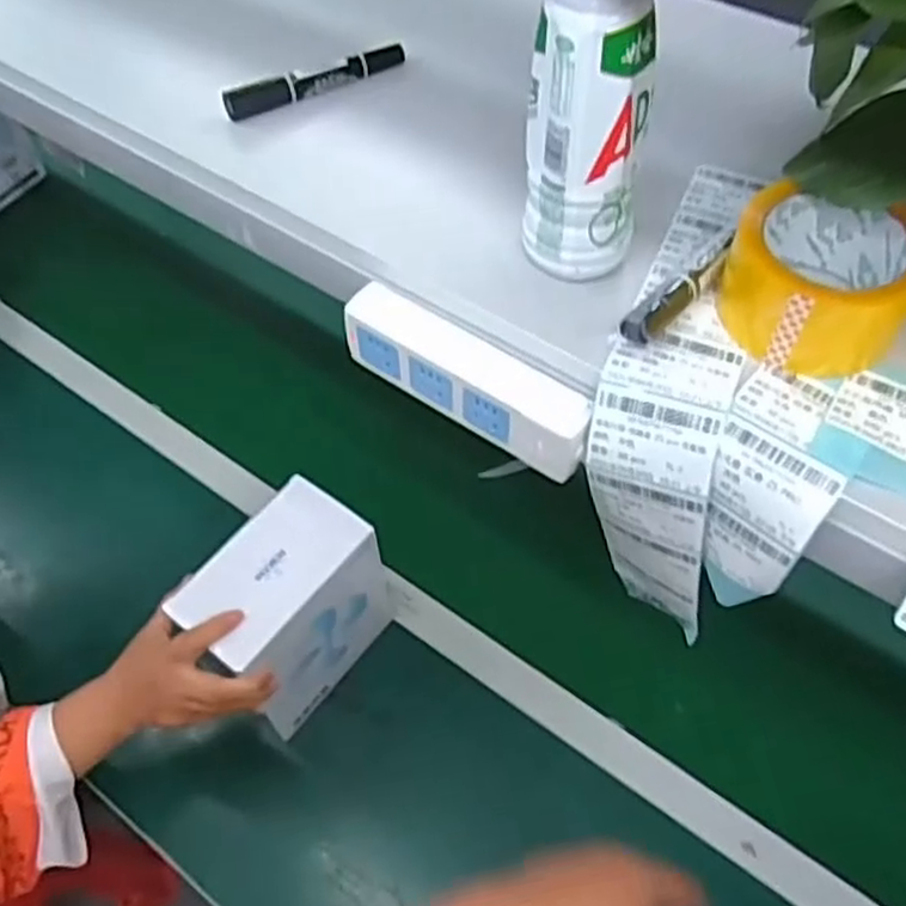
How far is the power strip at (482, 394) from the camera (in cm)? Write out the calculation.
Edges: (343, 310), (584, 447)
Actual size parallel to the image plane ~ 16.9 cm
Size in the image = sqrt((584 - 343)**2 + (447 - 310)**2) = 277 px
Focal length ~ 840 px
Depth = focal length * actual size / size in the image = 840 * 16.9 / 277 = 51.2 cm
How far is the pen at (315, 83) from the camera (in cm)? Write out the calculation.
Edges: (225, 108), (404, 48)
Actual size parallel to the image plane ~ 13.9 cm
Size in the image = sqrt((404 - 225)**2 + (108 - 48)**2) = 189 px
Depth = focal length * actual size / size in the image = 840 * 13.9 / 189 = 61.8 cm
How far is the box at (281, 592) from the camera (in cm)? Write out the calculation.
Edges: (218, 669), (368, 522)
Actual size parallel to the image plane ~ 19.3 cm
Size in the image = sqrt((368 - 218)**2 + (669 - 522)**2) = 210 px
Depth = focal length * actual size / size in the image = 840 * 19.3 / 210 = 77.2 cm
